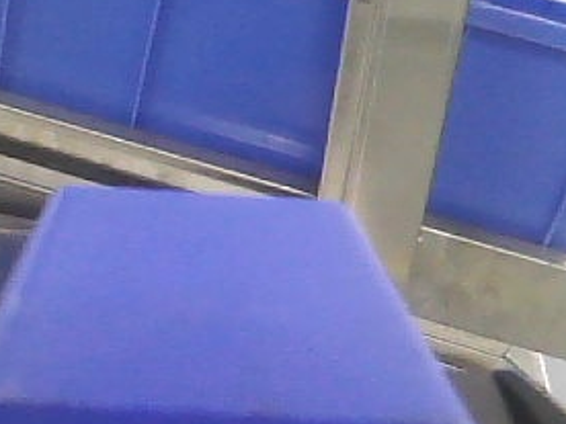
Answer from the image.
distance camera the surface at (x=144, y=128)
I need it in inches. Format: JSON
Answer: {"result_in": 27.1}
Checking: how far is the surface at (x=171, y=250) from the surface at (x=341, y=160) (inches)? Format: JSON
Answer: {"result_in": 20.0}
depth of the surface at (x=171, y=250)
I need it in inches. Format: JSON
Answer: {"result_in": 4.0}
Camera-wise, the surface at (x=384, y=11) or the surface at (x=177, y=361), which is closer? Format: JSON
Answer: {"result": "surface at (x=177, y=361)"}
Estimate depth: the surface at (x=251, y=187). I need it in inches. Format: JSON
Answer: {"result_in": 25.9}
The surface at (x=341, y=160) — depth (inches)? Format: JSON
Answer: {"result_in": 23.9}
The surface at (x=288, y=128) closer than 36 inches to the lens? Format: JSON
Answer: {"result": true}
